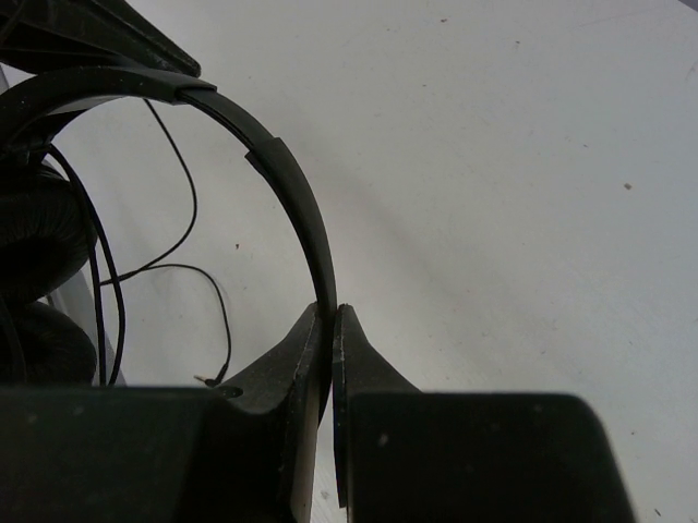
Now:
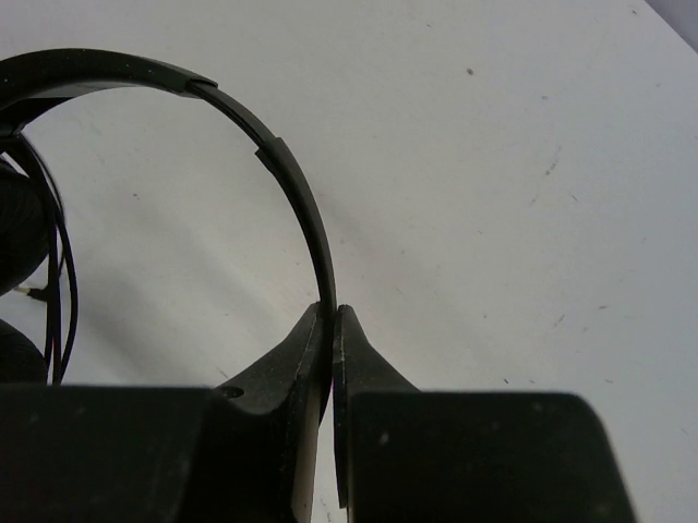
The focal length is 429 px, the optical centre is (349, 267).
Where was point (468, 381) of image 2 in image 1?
hidden
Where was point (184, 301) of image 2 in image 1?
hidden
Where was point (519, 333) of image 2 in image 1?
[678, 462]
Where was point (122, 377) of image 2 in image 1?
hidden
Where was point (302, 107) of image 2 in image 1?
[459, 216]
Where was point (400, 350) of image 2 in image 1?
hidden
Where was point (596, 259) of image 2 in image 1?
out of view
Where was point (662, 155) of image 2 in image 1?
out of view
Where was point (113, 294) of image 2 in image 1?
hidden
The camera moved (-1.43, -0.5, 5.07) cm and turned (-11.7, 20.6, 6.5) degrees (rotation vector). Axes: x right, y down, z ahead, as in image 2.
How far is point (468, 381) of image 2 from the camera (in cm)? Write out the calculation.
Same point in image 1: hidden, so can't triangulate
Depth by eye: about 32.3 cm
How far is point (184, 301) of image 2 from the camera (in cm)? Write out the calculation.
Same point in image 1: hidden, so can't triangulate
Depth by eye: about 29.8 cm
